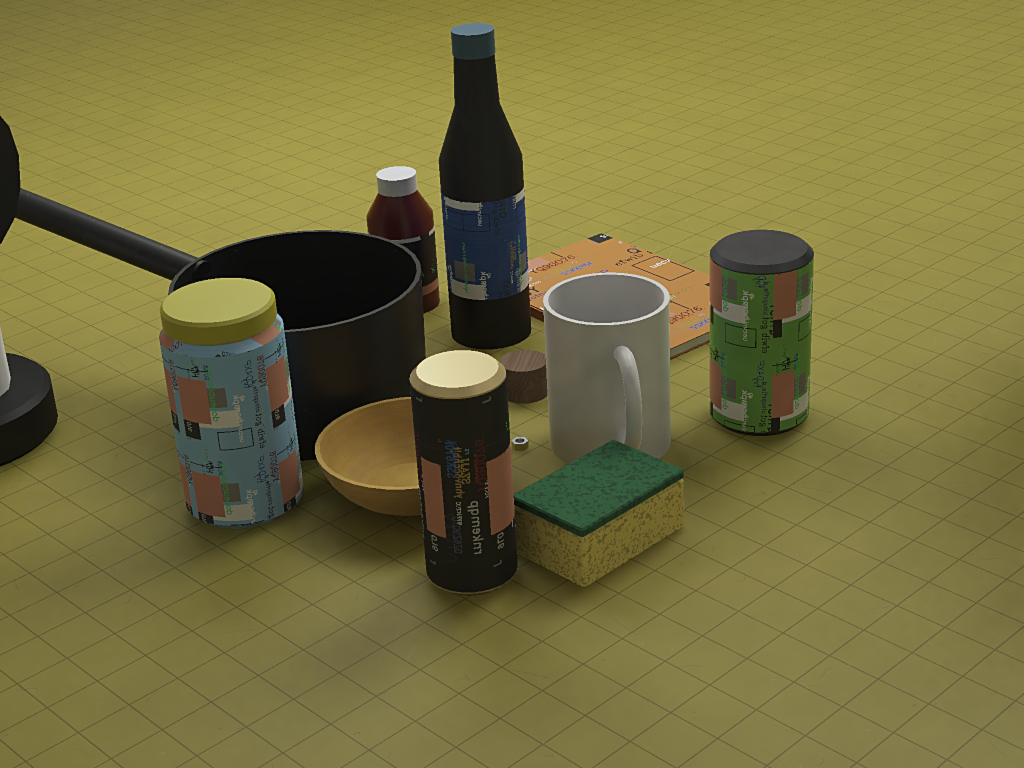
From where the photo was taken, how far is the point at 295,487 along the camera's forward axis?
1074mm

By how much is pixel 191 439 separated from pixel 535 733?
0.30 m

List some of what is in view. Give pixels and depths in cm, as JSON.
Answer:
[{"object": "mug", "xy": [608, 364], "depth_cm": 107.1}, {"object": "cylinder", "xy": [525, 376], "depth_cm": 118.4}]

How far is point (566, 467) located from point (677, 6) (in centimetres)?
117.2

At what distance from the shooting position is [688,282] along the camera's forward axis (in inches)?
52.67

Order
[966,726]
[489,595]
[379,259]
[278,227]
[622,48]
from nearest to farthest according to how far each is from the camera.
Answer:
[966,726] → [489,595] → [379,259] → [278,227] → [622,48]

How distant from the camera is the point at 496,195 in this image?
4.000 ft

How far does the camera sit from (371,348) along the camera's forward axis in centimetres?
112.0

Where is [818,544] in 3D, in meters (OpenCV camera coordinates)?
(0.180, 0.094, 1.018)

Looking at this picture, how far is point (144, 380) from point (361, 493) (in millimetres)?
290

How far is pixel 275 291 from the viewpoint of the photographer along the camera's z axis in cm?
125.6

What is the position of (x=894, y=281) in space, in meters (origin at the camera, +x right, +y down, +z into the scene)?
(0.296, -0.079, 1.342)

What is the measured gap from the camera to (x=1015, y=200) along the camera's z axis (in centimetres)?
147.7

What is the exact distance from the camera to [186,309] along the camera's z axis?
102.0 cm

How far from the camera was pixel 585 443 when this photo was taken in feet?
3.61

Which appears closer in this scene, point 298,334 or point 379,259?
point 298,334

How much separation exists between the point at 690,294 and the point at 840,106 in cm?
49.0

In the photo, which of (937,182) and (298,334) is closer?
(298,334)
